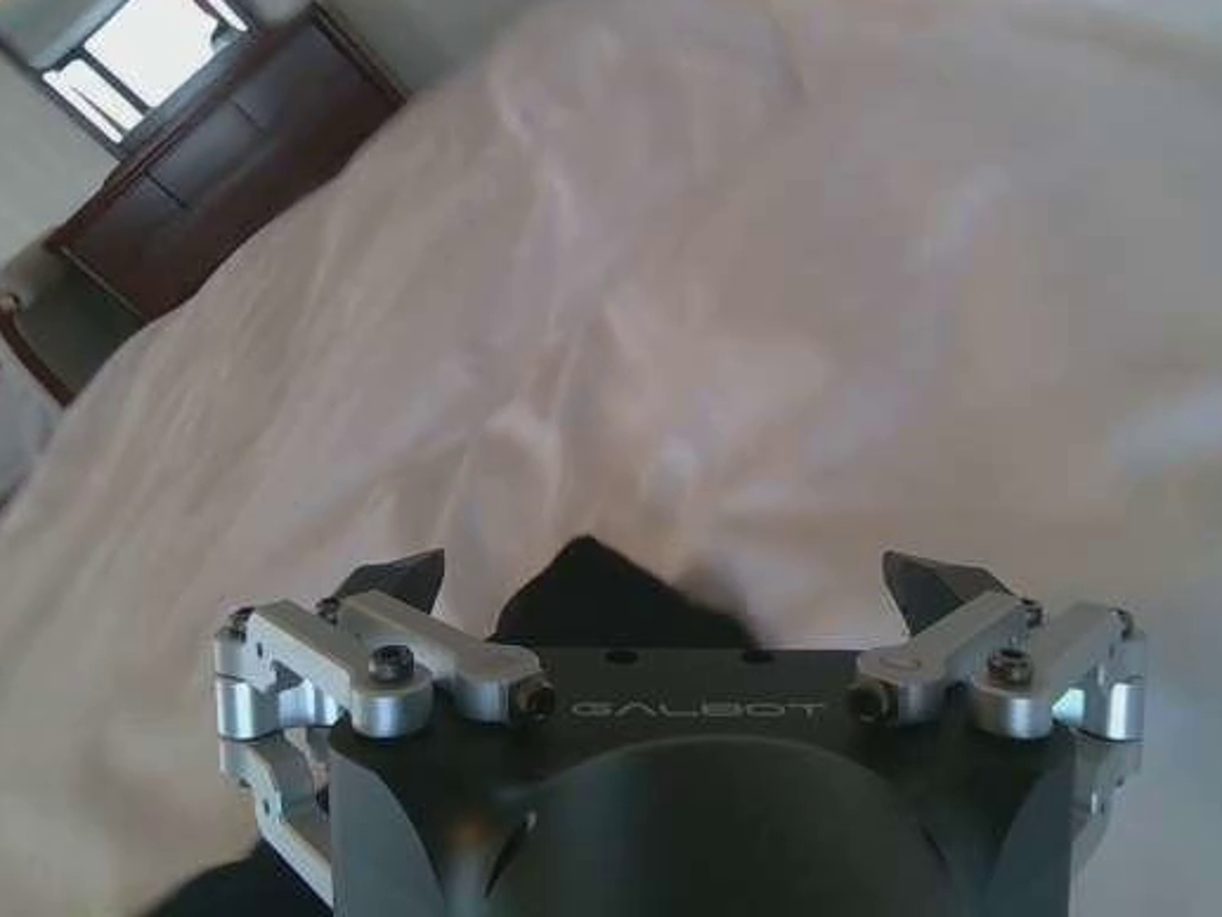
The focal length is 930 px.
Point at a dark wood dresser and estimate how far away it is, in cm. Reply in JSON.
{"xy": [263, 131], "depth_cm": 292.7}
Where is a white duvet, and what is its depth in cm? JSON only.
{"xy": [920, 194], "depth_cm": 36.4}
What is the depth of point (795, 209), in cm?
41.5
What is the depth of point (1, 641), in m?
0.773
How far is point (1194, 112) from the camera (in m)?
0.300
